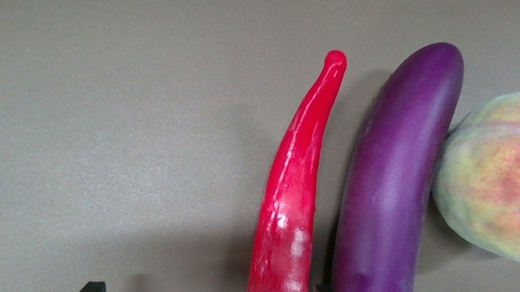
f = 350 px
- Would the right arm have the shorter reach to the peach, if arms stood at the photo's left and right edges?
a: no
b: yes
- b
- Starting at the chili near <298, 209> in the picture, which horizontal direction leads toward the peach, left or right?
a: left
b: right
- b
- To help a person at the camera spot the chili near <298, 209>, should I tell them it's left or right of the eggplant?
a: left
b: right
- a
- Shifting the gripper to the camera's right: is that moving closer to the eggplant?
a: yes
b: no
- a
